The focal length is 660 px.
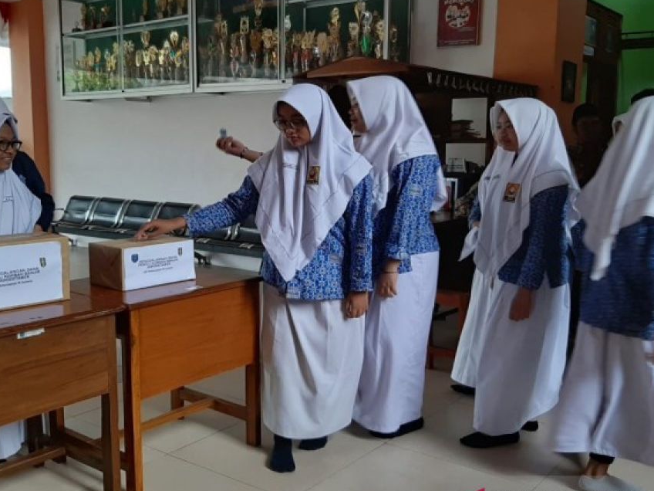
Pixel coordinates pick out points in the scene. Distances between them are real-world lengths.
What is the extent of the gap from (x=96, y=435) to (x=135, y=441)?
2.24 ft

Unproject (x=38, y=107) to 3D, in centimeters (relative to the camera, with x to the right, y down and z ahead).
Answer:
(-312, -149, 706)

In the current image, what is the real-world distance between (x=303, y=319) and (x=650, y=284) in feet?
3.82

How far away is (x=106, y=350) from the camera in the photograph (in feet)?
7.11

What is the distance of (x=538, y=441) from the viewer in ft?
9.34

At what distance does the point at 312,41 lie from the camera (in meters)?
4.96

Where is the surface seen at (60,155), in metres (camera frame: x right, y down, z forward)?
(-2.90, -0.98, 7.13)

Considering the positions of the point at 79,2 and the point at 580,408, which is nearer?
the point at 580,408

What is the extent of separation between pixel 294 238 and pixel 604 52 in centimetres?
407

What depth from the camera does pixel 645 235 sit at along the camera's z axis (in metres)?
2.06

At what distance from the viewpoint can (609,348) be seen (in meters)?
2.24

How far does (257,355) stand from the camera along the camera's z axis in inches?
105

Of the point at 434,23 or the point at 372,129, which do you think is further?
the point at 434,23

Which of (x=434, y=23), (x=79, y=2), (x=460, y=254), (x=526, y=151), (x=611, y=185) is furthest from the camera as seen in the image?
(x=79, y=2)

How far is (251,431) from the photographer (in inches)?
108

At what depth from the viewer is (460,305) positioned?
3.59 meters

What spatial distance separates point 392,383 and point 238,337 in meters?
0.68

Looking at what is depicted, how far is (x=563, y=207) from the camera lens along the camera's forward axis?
2.51 metres

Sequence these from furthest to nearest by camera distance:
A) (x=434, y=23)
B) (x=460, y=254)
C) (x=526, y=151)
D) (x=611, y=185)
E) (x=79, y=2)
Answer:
(x=79, y=2)
(x=434, y=23)
(x=460, y=254)
(x=526, y=151)
(x=611, y=185)

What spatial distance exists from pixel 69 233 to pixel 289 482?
5.11m

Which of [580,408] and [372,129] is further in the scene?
[372,129]

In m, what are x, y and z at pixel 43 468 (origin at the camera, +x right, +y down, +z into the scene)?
(-1.08, 0.85, 2.52)

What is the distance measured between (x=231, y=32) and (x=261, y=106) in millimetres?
656
